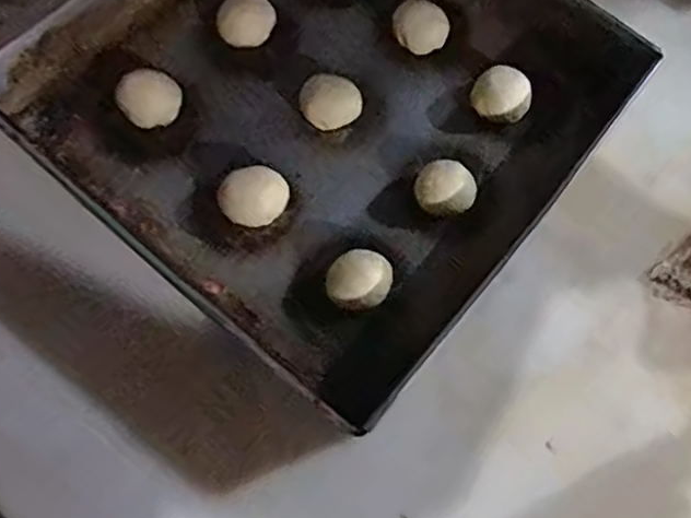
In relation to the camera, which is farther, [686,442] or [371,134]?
[371,134]

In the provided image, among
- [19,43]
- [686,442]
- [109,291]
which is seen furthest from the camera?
[109,291]

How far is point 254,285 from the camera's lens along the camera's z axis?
546mm

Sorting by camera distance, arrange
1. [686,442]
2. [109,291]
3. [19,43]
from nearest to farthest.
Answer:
[686,442], [19,43], [109,291]

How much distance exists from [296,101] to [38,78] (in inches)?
8.25

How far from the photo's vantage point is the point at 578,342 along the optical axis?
498 millimetres

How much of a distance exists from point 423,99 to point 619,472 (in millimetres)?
356

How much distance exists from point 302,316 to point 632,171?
30.7cm

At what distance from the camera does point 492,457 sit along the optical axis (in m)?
0.49

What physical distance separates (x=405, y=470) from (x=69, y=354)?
1.007 ft

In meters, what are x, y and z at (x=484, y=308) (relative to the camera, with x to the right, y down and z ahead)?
(0.111, 0.039, 0.506)

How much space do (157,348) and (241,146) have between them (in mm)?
180

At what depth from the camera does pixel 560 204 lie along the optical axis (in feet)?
1.71

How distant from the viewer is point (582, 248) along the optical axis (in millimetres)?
515

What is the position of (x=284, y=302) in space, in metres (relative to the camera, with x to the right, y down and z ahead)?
(-0.045, 0.034, 0.542)

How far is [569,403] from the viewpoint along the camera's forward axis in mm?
488

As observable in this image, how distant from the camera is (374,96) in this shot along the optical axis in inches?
23.30

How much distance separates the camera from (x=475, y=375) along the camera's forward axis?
50.2cm

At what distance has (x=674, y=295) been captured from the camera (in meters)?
0.50

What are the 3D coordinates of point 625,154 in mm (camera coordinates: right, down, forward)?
(246, -91, 535)

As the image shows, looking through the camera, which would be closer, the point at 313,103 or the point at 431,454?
the point at 431,454

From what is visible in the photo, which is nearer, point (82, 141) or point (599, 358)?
point (599, 358)

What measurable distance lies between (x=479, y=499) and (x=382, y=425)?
0.298 feet
